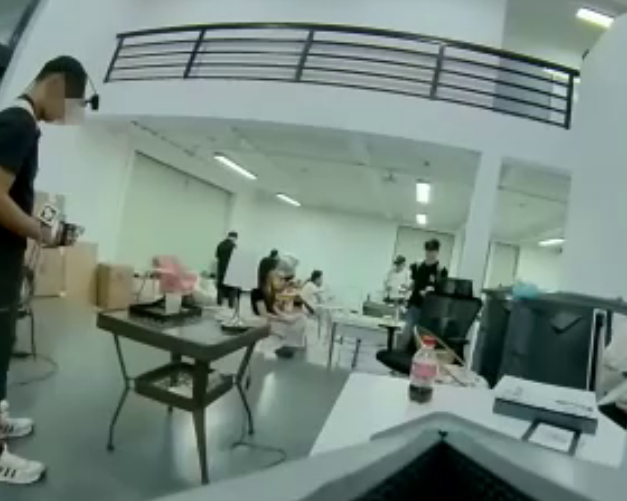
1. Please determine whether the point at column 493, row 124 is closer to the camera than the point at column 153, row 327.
no
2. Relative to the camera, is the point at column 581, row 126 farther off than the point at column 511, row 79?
no
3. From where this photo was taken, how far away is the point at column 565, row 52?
roughly 3.18 meters
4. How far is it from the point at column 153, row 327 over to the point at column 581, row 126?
roughly 3.73 meters
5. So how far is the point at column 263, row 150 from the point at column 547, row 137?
roughly 3.67 meters
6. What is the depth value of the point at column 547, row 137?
roughly 2.67 meters
